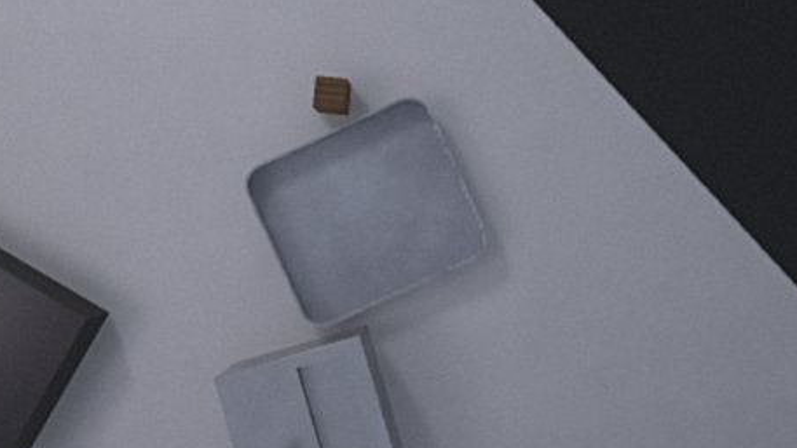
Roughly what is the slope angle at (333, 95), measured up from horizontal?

0°

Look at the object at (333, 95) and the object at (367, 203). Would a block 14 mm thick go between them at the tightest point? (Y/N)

N

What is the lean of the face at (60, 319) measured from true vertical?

90°

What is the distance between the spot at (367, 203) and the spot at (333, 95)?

78 mm

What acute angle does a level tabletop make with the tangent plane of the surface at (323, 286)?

0°

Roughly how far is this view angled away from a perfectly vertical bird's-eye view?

3°

